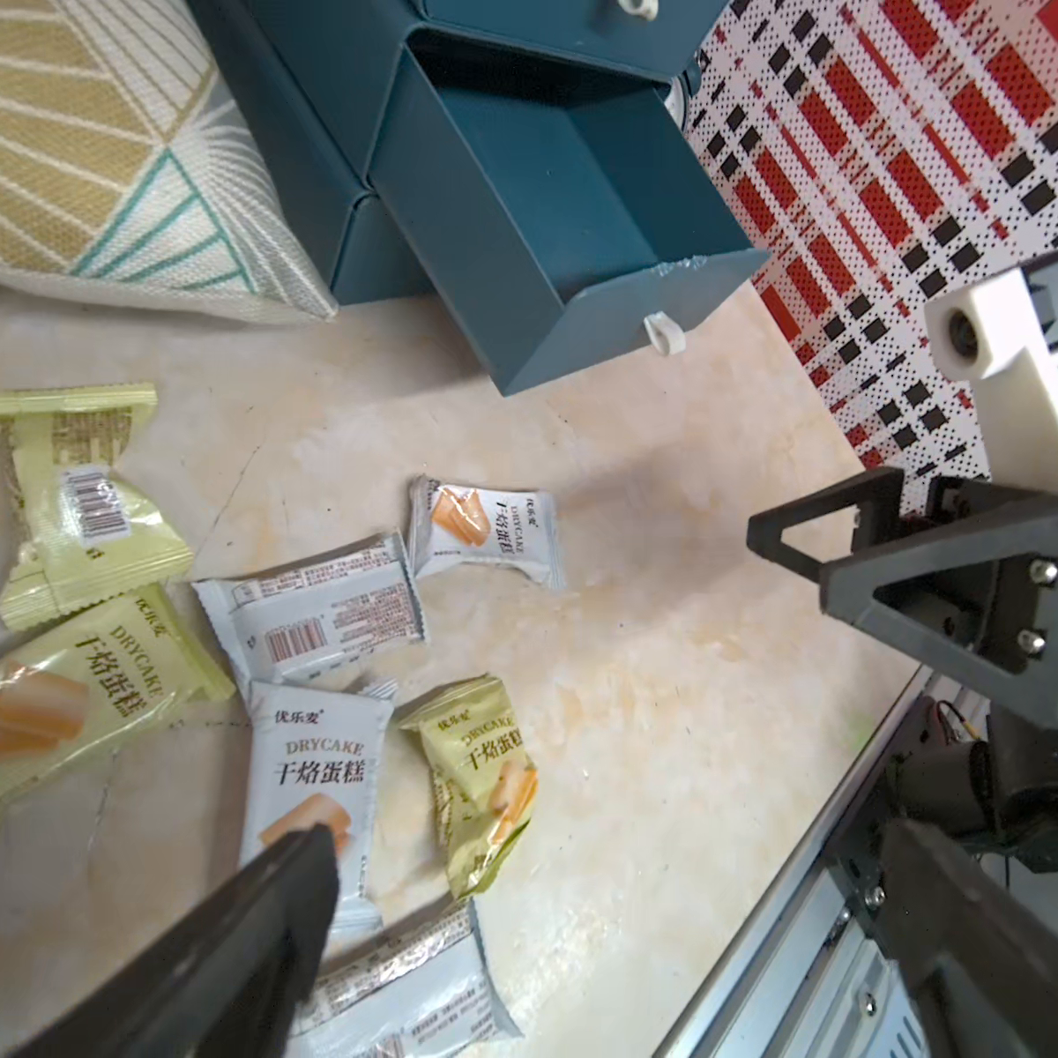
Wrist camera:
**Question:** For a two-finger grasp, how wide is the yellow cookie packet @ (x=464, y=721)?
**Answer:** 45mm

